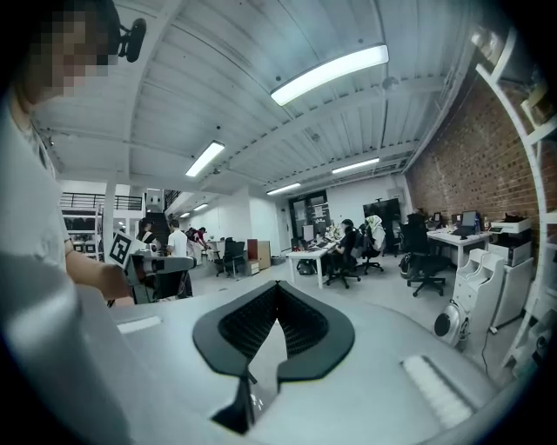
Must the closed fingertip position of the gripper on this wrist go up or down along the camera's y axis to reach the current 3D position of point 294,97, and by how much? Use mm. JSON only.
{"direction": "up", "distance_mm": 1288}

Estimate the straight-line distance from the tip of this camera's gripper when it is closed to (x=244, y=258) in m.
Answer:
3.926

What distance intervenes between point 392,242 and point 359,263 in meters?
1.701

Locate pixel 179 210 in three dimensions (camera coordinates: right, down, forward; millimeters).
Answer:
(-4201, -239, 4813)

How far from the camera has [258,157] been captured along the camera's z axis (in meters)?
2.885

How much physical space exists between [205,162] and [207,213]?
3815 millimetres

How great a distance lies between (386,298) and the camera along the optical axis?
141.9cm

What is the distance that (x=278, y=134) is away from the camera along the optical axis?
1.994 meters

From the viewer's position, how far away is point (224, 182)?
3.965 m

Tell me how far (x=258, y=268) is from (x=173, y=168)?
11.493ft

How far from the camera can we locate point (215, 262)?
12.239 ft

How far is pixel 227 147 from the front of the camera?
2.322 metres

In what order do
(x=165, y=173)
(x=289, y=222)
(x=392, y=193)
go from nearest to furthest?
(x=165, y=173)
(x=392, y=193)
(x=289, y=222)

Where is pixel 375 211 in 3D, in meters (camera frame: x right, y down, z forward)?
(3.345, -0.166, 3.961)

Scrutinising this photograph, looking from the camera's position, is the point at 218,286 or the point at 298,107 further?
the point at 218,286

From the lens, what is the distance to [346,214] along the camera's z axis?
453.1cm

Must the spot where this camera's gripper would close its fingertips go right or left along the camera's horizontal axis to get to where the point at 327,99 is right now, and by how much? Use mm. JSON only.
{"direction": "right", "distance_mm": 704}

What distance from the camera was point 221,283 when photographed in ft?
9.450

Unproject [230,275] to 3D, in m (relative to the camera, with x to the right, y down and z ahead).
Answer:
(-1.390, 1.706, 3.448)

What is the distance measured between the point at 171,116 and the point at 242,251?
3.181 m

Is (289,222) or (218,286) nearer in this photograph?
(218,286)

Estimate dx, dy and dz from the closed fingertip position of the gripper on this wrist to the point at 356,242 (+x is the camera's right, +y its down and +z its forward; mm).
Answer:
(1389, 421, 2020)

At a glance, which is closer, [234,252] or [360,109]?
[360,109]

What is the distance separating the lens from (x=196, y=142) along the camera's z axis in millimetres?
1963

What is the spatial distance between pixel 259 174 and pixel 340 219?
329.6 centimetres

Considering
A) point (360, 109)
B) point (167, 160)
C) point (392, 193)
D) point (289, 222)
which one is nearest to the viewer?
point (360, 109)

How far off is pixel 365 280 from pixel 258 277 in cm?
249.3
